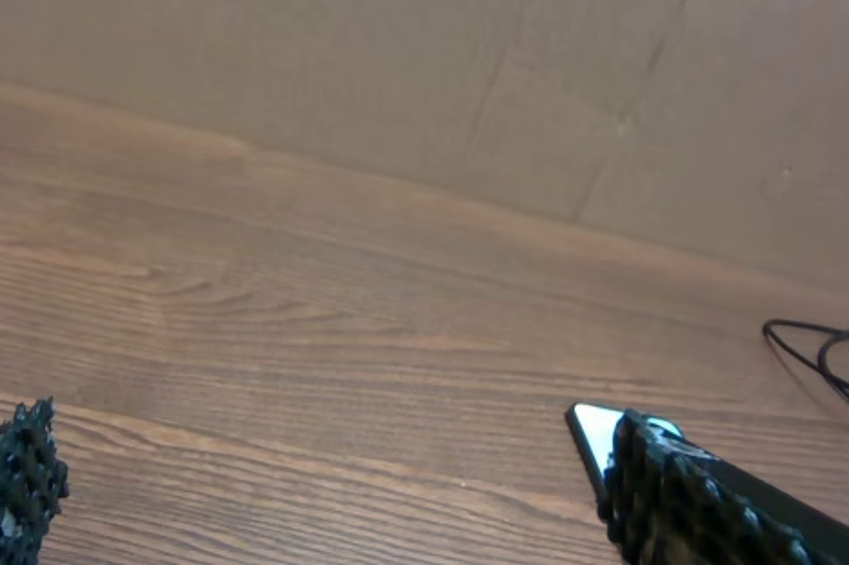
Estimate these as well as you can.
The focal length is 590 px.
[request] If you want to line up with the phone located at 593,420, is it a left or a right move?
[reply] Right.
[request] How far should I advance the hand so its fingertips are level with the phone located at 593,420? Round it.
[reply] 21 centimetres.
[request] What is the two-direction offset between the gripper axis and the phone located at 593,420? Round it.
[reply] 16 centimetres to the right and 19 centimetres down.
